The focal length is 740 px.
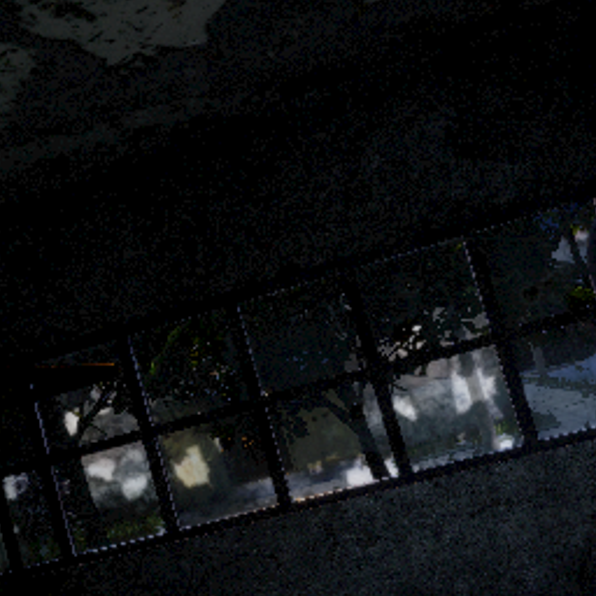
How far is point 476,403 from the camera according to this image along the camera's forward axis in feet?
77.6

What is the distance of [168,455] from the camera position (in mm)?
28620

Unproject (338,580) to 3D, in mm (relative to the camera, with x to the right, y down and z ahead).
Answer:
(412, 3038, 7778)

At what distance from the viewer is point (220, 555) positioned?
792 centimetres

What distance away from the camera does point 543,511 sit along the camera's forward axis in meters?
7.66

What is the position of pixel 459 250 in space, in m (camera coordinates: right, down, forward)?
(2.95, -0.81, 14.36)

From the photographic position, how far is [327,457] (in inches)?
1192

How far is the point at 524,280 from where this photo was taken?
43.3 feet

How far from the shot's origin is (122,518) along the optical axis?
101 ft

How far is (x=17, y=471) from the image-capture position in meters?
8.25

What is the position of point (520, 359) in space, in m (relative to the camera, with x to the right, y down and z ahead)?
(17.05, 5.15, 59.67)

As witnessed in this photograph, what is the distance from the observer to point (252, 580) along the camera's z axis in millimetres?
7859
